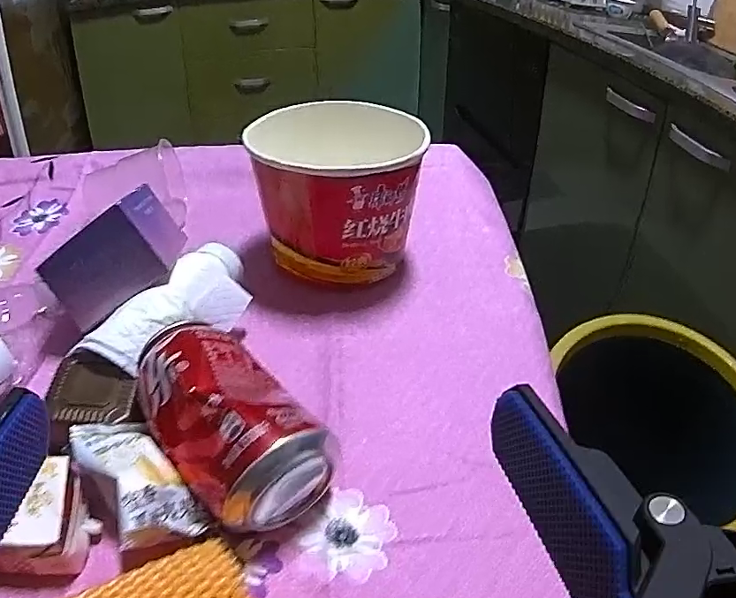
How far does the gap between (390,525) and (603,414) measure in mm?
271

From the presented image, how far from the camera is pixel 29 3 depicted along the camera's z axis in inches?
47.84

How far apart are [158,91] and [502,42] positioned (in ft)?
3.964

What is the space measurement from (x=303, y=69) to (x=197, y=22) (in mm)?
416

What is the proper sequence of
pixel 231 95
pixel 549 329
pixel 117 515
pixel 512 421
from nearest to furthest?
pixel 512 421
pixel 117 515
pixel 549 329
pixel 231 95

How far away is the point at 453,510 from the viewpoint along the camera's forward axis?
0.271 meters

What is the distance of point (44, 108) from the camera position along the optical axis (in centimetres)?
139.4

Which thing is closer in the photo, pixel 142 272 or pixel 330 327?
pixel 142 272

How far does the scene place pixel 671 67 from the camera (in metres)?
0.786

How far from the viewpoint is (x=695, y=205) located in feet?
2.421

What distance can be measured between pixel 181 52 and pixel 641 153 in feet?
5.004

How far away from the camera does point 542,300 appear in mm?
1295

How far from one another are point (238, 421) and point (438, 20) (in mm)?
1734

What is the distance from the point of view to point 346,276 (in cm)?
40.1

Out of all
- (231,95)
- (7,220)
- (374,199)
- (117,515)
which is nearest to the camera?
(117,515)

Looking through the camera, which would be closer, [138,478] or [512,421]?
[512,421]

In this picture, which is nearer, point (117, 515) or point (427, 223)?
point (117, 515)

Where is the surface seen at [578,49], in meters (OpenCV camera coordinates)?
(0.440, -0.474, 0.951)

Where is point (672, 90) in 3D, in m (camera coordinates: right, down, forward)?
(0.503, -0.308, 0.727)

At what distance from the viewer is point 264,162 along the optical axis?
349 millimetres

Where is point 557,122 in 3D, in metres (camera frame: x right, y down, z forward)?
(0.430, -0.371, 1.106)

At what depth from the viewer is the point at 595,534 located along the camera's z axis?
3.04 inches

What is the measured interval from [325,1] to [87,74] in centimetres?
89.6
